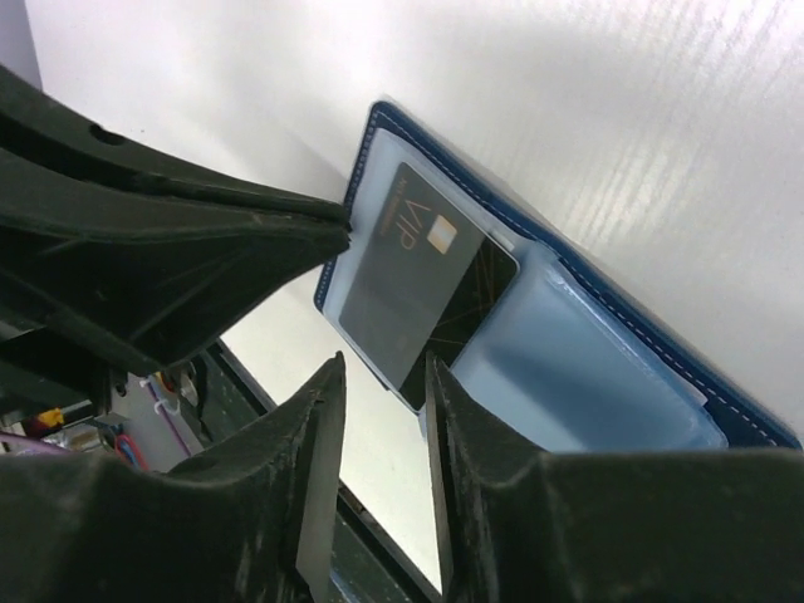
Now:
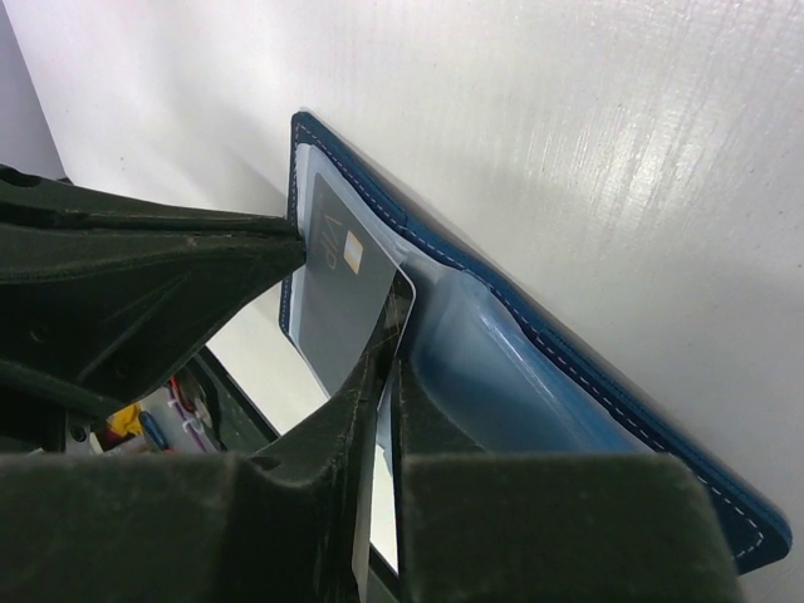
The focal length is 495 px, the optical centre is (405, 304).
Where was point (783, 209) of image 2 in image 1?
out of view
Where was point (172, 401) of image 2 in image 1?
[145, 381]
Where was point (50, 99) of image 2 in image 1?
[55, 67]
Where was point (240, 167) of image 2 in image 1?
[297, 145]
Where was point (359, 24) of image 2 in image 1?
[461, 30]
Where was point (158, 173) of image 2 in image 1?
[188, 148]
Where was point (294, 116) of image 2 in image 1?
[374, 104]
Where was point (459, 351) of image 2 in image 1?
[522, 303]
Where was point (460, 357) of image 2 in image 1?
[522, 309]
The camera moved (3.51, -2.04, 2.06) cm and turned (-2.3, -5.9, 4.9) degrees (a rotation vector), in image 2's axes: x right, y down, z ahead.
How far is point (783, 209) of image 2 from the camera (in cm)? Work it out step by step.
Same point in image 1: out of view, so can't triangulate
Depth by eye ~ 7.0 cm
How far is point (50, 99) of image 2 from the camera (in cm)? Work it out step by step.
Same point in image 1: (55, 67)
Lens distortion: small
With the camera's turn undone = (55, 67) rotated by (2.3, 5.9, -4.9) degrees = (103, 86)
Disparity in x = 103 - 50 = 53 px
Pixels from centre = 103 - 405 = -302 px
Depth = (focal length * move right - pixels from centre * move ahead) / disparity = (495 * 3.51 - (-302) * 2.06) / 53 = (1737.45 - (-622.12)) / 53 = 2359.57 / 53 = 44.5 cm
